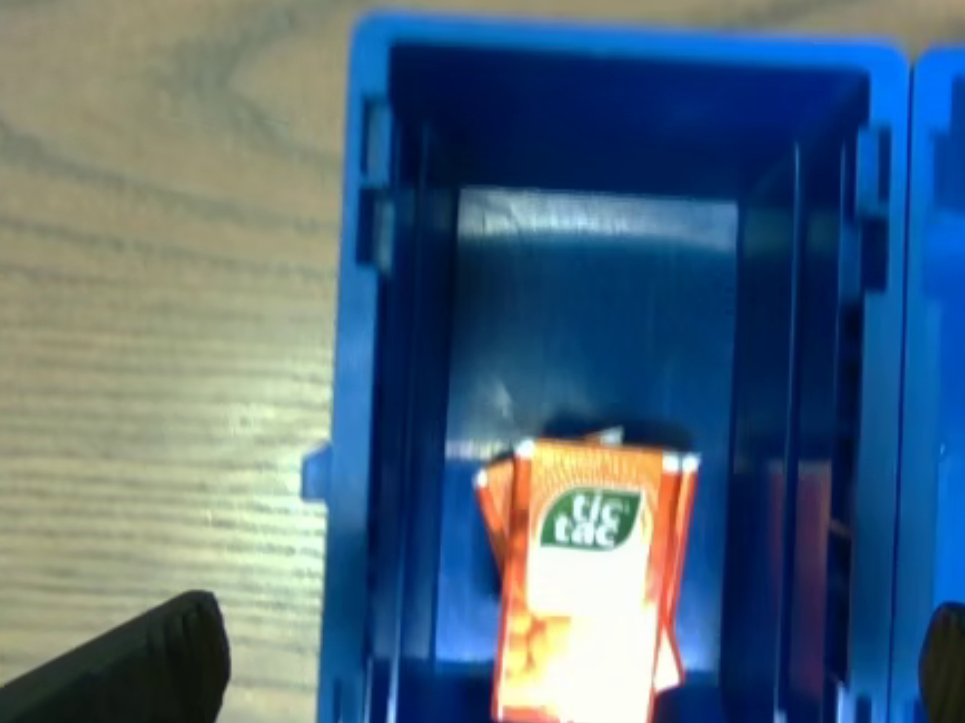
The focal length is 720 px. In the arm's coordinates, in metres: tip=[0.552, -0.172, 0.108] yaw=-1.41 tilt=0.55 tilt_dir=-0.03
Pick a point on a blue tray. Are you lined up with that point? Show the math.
Blue tray: pixel (650, 216)
Going straight down, the gripper lands at: (544, 564)
Offset right in the image ≈ 0.030 m
Offset up in the image ≈ 0.089 m
Image right, in the arm's axes = (cos(yaw), sin(yaw)) = (cos(-1.41), sin(-1.41)) = (0.160, -0.987)
Image up, in the arm's axes = (-sin(yaw), cos(yaw)) = (0.987, 0.160)
Move = offset right * image right + offset up * image up = 0.030 * (0.160, -0.987) + 0.089 * (0.987, 0.160) = (0.093, -0.015) m
Goal = tip + move = (0.552, -0.172) + (0.093, -0.015) = (0.645, -0.187) m
Length of the move = sqrt(0.093^2 + (-0.015)^2) = 0.094 m
Lined up (within 0.02 m)? 0.094 >= 0.02, so no
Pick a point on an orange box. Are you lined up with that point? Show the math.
Orange box: pixel (597, 490)
Going straight down, the gripper lands at: (544, 564)
Offset right in the image ≈ 0.011 m
Offset up in the image ≈ 0.015 m
Image right, in the arm's axes = (cos(yaw), sin(yaw)) = (cos(-1.41), sin(-1.41)) = (0.160, -0.987)
Image up, in the arm's axes = (-sin(yaw), cos(yaw)) = (0.987, 0.160)
Move = offset right * image right + offset up * image up = 0.011 * (0.160, -0.987) + 0.015 * (0.987, 0.160) = (0.017, -0.008) m
Goal = tip + move = (0.552, -0.172) + (0.017, -0.008) = (0.569, -0.180) m
Length of the move = sqrt(0.017^2 + (-0.008)^2) = 0.019 m
Lined up (within 0.02 m)? 0.019 < 0.02, so yes
